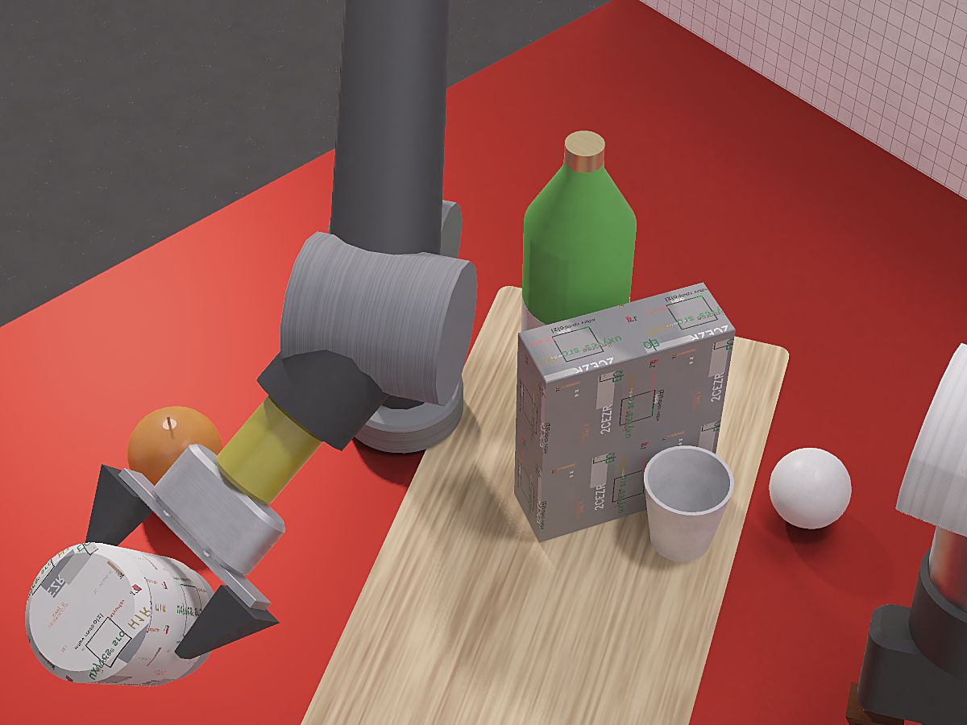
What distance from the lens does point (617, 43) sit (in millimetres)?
1862

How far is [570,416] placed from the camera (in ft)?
4.191

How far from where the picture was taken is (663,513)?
131.8cm

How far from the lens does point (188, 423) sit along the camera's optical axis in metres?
1.379

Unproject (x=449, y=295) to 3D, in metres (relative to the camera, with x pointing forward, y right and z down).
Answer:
(0.888, -0.018, -0.036)

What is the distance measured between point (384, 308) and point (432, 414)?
548 mm

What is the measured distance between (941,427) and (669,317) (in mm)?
546

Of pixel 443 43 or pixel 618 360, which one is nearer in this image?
pixel 443 43

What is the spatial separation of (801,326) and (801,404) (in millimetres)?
99

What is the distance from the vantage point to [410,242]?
0.918 m

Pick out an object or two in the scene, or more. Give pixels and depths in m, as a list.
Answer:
- cup [687, 491]: 1.382 m
- jar [114, 615]: 0.883 m

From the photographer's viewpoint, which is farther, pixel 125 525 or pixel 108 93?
pixel 108 93

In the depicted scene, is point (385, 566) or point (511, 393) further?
point (511, 393)

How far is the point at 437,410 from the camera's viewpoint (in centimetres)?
143.5

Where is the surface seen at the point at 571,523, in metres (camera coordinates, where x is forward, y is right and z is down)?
(1.378, 0.073, 0.132)

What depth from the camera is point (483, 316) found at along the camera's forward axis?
1.566 metres

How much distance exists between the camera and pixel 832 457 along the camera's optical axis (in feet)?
4.482

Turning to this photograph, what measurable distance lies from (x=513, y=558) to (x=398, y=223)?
516mm
